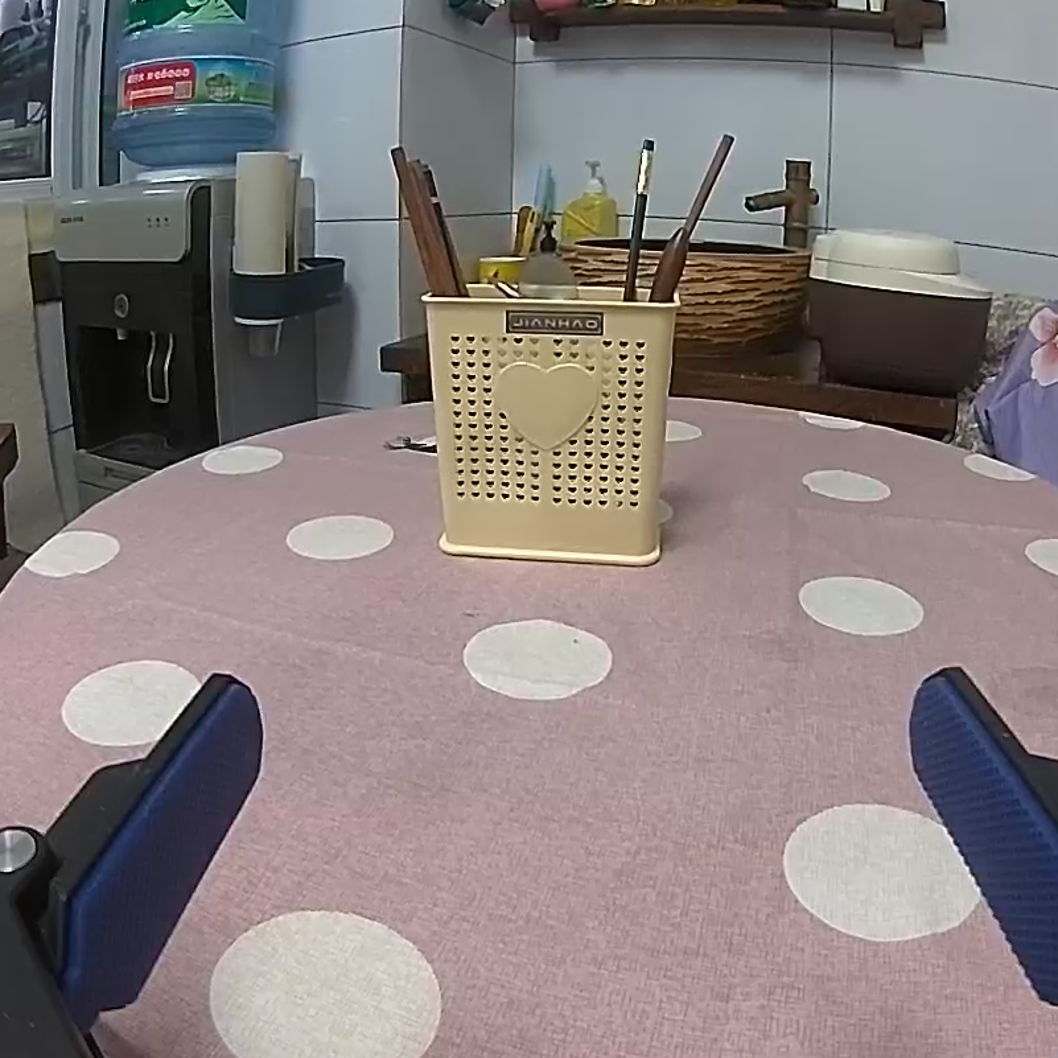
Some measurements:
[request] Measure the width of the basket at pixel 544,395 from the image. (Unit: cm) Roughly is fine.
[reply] I'd put it at 13 cm.
